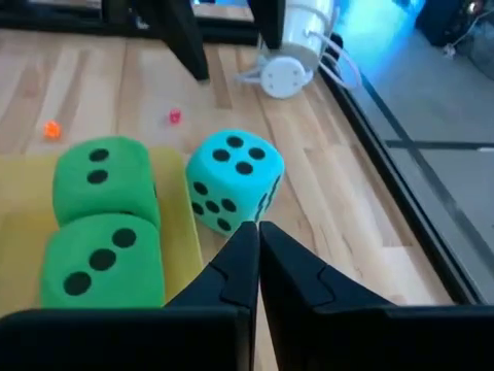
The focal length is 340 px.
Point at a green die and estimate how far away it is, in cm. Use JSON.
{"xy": [103, 184], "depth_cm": 26.1}
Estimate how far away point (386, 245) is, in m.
0.383
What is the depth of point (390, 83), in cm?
256.6
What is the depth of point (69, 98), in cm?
47.1
